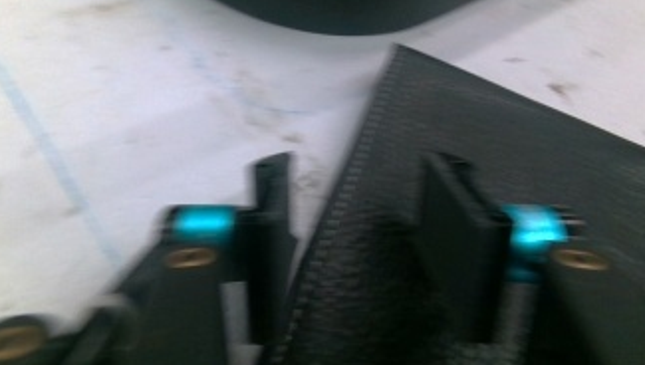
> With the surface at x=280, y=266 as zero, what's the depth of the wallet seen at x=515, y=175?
2 inches.
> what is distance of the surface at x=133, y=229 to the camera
4 inches.
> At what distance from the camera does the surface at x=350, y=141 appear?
5 inches.
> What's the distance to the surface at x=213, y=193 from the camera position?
5 inches.
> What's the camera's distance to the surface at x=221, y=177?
5 inches.
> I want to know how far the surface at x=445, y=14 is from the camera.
8 inches.
